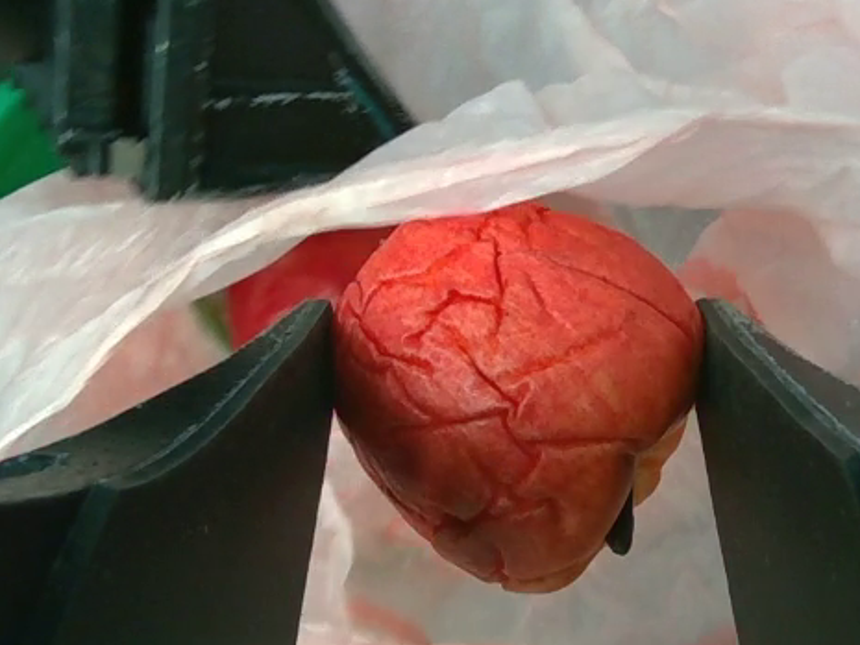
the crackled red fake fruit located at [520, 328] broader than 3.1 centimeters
Yes
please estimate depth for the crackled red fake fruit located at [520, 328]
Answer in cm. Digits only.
11.8
